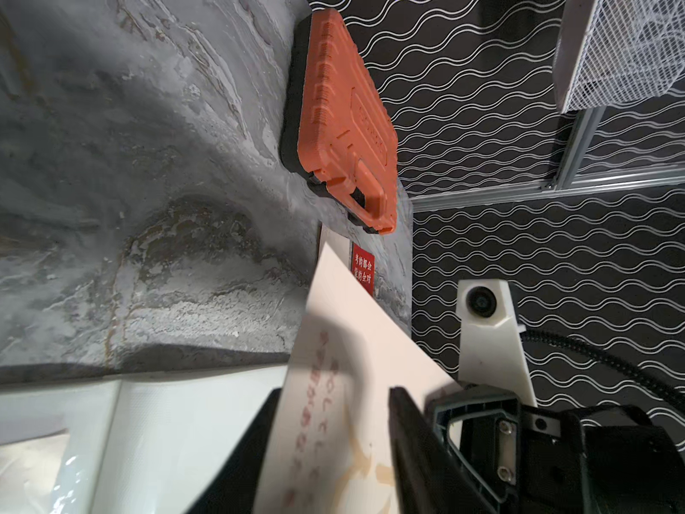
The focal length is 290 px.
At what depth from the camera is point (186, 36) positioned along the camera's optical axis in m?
0.21

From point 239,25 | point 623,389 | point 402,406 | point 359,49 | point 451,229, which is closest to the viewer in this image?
point 402,406

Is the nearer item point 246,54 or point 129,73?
point 129,73

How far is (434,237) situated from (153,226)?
81.1 centimetres

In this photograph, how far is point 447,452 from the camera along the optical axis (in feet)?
0.22

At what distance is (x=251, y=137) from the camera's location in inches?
10.62

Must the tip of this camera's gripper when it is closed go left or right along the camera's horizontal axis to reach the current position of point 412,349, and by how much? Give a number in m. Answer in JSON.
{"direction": "right", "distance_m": 0.032}

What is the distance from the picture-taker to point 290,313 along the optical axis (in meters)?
0.32

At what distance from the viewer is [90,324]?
6.18 inches

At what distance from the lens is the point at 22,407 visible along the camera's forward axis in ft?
0.41

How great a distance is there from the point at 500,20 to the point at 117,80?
0.51 metres

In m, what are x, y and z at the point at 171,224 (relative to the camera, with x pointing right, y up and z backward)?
(-0.119, 0.021, -0.199)

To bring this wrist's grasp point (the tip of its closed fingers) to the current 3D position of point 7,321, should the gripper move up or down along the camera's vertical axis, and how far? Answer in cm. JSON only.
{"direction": "up", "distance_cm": 1.9}

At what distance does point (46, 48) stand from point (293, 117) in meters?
0.19

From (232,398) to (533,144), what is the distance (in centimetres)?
76.7

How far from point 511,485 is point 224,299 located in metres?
0.22

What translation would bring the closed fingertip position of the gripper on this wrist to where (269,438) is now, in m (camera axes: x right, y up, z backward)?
(-0.017, 0.006, 0.028)

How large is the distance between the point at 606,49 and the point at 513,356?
1.231 ft

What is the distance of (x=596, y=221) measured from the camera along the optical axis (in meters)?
0.73

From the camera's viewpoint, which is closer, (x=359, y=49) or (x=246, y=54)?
(x=246, y=54)

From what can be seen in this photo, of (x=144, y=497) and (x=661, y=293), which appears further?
(x=661, y=293)

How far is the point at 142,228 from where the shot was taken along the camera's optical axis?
18.1 centimetres

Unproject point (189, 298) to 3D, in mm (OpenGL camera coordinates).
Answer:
(-111, -28, -209)

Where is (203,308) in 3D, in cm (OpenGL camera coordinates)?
(-10.5, -3.6, -22.0)

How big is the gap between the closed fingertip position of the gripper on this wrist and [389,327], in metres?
0.04

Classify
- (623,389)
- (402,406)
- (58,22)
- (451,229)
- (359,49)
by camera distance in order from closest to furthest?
(402,406), (58,22), (359,49), (623,389), (451,229)

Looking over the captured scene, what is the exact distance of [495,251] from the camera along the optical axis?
0.81 meters
